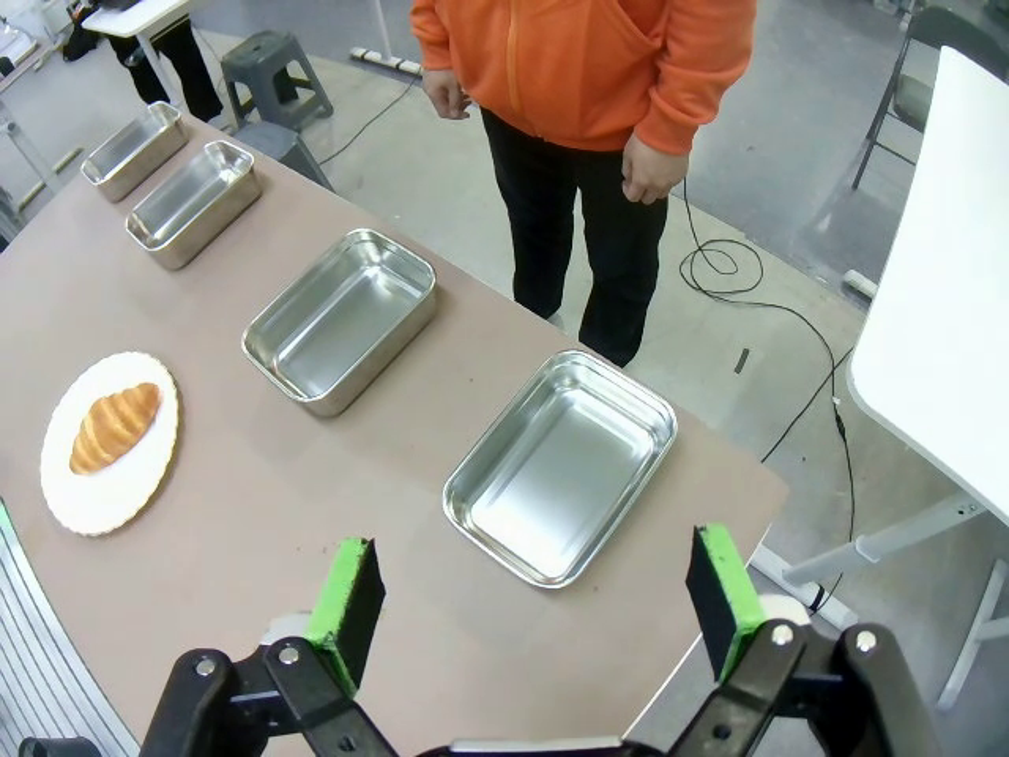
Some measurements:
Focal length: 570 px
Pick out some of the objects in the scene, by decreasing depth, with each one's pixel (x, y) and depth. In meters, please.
1. white table: [385, 57]; 2.297 m
2. gray plastic stool: [260, 62]; 1.740 m
3. gray plastic stool: [281, 144]; 1.430 m
4. silver metal tray: [130, 156]; 0.700 m
5. silver metal tray: [186, 212]; 0.692 m
6. silver metal tray: [322, 341]; 0.579 m
7. white table: [930, 361]; 0.520 m
8. brown croissant: [114, 425]; 0.511 m
9. white plate: [103, 502]; 0.501 m
10. silver metal tray: [558, 470]; 0.501 m

